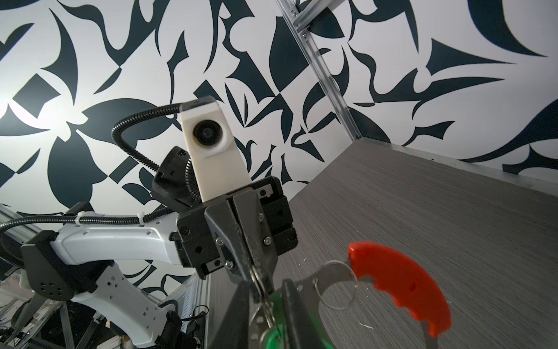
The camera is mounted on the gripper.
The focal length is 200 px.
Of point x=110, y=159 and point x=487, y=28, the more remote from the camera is point x=110, y=159.
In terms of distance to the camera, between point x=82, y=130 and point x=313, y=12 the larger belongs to point x=82, y=130.
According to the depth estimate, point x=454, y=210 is 353 mm from the camera.
